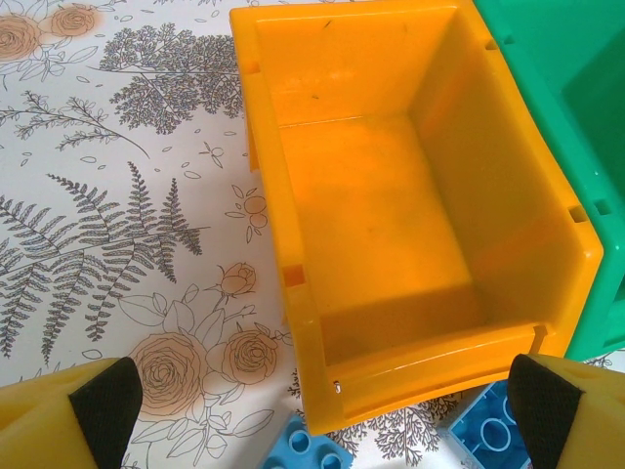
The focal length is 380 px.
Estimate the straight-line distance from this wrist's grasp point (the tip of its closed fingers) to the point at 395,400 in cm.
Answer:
6.9

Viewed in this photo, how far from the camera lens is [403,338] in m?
0.200

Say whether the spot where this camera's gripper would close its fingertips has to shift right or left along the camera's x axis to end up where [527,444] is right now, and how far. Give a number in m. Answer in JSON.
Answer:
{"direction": "right", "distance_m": 0.047}

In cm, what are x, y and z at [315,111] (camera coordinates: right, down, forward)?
(0.0, -7.7, 23.8)

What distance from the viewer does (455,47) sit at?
201mm

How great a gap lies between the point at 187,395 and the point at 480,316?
15.8 cm

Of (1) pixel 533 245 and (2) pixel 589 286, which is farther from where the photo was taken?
(1) pixel 533 245

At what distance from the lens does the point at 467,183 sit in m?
0.211

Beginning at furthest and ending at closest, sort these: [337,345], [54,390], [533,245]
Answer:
1. [337,345]
2. [533,245]
3. [54,390]

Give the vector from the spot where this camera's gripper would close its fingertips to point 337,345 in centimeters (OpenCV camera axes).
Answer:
(0.9, 2.2, 10.1)

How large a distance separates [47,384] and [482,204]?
0.196 m

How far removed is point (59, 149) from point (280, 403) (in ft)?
0.623

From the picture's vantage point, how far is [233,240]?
0.210 m

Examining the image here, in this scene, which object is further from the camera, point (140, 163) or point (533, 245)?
point (140, 163)

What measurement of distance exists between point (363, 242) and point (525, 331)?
91 millimetres

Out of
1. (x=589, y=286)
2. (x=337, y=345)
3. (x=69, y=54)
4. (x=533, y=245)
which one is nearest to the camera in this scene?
(x=589, y=286)

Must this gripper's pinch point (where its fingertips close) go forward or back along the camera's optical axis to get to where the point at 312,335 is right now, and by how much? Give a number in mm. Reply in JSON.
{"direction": "forward", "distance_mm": 33}

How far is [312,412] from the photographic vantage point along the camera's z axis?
14.1 centimetres

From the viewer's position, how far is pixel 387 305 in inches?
8.07

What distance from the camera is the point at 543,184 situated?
16.0 centimetres

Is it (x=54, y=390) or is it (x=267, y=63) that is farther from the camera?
(x=267, y=63)

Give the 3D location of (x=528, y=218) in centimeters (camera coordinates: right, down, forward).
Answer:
(9.7, -0.8, 17.2)

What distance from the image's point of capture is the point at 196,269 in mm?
203

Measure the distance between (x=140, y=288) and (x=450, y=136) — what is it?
190 mm

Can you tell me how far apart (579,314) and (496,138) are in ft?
0.287

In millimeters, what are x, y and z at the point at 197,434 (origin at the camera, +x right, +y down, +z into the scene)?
(-55, 92, 175)

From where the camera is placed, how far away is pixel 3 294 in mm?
188
